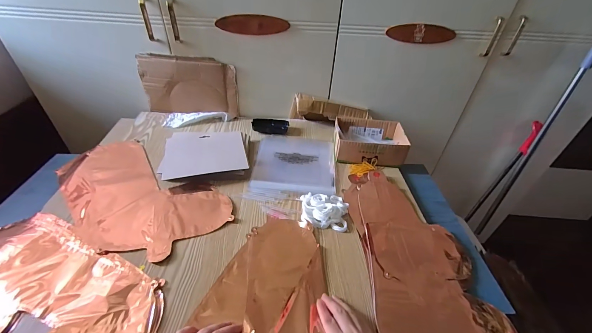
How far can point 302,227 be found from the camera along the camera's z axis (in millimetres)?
540

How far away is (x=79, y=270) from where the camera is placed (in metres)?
0.46

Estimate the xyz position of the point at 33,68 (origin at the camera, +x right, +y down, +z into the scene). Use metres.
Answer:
(-0.861, -0.323, 0.875)

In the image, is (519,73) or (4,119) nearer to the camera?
(4,119)

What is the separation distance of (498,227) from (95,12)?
2034 mm

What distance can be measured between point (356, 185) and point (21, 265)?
65.1 centimetres

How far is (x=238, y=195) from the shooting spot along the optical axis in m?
0.61

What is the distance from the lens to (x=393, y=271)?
476 mm

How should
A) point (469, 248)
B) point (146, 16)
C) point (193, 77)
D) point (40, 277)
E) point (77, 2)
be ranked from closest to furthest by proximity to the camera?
point (40, 277) → point (469, 248) → point (146, 16) → point (193, 77) → point (77, 2)

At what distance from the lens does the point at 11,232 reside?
513 millimetres

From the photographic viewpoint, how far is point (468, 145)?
1158mm

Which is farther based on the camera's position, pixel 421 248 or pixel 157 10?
pixel 157 10

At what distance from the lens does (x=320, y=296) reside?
0.44m

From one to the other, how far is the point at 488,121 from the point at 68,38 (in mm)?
1612

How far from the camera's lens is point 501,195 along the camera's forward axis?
1.07 meters

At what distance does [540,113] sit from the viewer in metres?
0.92

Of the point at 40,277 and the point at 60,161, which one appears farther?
the point at 60,161

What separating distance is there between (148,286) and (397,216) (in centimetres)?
48.1

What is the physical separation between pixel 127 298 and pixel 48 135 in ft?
2.81

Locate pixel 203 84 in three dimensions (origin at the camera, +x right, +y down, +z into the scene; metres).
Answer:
(-0.285, -0.255, 0.824)

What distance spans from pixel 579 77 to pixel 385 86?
554 millimetres

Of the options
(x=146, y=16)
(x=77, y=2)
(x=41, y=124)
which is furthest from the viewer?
(x=77, y=2)

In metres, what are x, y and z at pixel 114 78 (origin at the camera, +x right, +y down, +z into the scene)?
(-0.742, -0.358, 1.087)
